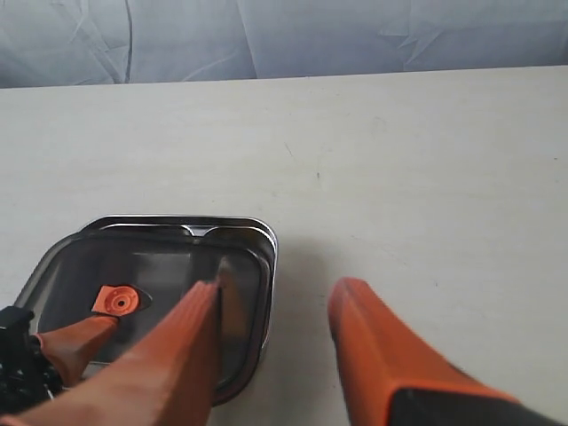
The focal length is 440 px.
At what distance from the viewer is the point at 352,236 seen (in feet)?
1.599

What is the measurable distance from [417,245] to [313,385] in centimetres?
18.1

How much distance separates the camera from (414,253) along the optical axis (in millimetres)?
468

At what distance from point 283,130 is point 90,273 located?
11.64 inches

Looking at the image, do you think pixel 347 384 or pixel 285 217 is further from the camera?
pixel 285 217

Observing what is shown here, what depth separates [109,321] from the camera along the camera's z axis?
380mm

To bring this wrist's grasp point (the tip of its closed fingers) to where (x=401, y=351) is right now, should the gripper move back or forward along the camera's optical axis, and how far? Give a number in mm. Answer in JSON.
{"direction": "back", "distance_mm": 39}

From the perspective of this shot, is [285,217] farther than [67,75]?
No

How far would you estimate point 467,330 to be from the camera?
41.8cm

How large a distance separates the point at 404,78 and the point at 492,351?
0.371 metres

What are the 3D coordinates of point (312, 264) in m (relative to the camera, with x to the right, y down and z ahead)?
(0.033, 0.076, 0.474)

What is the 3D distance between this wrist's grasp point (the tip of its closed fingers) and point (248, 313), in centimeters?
27.6

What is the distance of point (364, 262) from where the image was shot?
46.9 cm

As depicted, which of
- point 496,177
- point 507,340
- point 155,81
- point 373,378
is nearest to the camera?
point 373,378

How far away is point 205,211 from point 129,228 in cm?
9.5

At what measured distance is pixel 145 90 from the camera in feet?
2.186

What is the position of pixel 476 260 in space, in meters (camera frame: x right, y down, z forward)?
(0.200, 0.067, 0.455)

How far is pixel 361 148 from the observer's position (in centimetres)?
55.5

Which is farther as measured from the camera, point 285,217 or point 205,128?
point 205,128

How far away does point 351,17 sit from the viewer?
650 mm

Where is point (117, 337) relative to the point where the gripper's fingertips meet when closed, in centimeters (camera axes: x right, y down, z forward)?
(-14.4, 9.3, 26.5)

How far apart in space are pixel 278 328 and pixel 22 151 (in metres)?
0.454

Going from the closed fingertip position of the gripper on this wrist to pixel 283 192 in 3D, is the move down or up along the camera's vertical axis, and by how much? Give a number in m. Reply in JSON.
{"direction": "up", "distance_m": 0.036}

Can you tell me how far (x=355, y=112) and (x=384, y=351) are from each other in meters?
0.534

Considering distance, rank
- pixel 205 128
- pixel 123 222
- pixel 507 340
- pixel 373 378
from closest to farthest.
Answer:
pixel 373 378
pixel 507 340
pixel 123 222
pixel 205 128

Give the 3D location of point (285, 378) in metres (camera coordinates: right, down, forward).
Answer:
(0.003, 0.172, 0.414)

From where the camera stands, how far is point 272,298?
396mm
